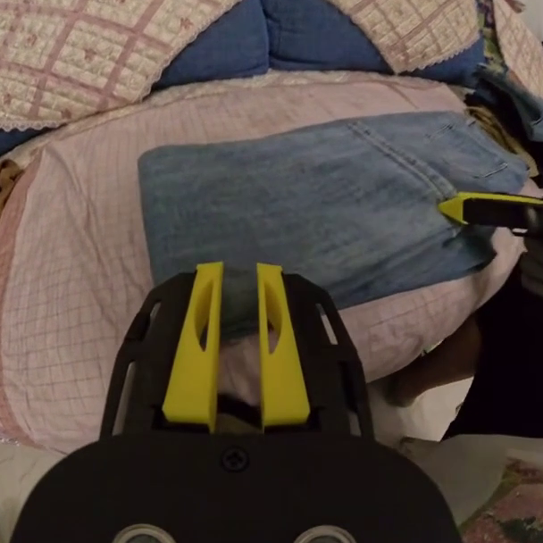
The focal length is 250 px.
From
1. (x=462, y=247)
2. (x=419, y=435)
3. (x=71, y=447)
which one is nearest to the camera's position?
(x=71, y=447)

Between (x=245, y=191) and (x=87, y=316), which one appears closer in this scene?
(x=87, y=316)

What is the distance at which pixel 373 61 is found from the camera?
726 mm

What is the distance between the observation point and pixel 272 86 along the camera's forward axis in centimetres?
64.6

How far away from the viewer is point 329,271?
13.36 inches

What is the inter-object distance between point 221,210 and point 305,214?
0.425 ft

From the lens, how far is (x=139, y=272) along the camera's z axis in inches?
12.92

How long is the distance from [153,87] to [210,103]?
22.7 centimetres

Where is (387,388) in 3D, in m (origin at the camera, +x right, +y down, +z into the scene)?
(0.519, 0.506, 0.988)

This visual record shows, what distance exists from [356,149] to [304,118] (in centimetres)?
17.0

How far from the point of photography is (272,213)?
14.69 inches

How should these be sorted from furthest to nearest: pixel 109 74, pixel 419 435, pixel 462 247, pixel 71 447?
pixel 419 435 > pixel 109 74 > pixel 462 247 > pixel 71 447

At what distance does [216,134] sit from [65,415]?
595 millimetres

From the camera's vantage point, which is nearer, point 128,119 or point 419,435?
point 128,119

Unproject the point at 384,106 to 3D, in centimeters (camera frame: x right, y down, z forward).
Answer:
(35.8, -49.0, 63.0)

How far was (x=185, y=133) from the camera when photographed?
493 mm

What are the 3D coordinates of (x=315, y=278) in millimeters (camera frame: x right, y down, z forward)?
(59, 9, 333)

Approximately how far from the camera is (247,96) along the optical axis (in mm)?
597

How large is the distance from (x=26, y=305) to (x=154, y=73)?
0.681 meters

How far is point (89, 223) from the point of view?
361 millimetres

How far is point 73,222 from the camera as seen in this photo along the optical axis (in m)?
0.359

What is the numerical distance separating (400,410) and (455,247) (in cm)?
89.0
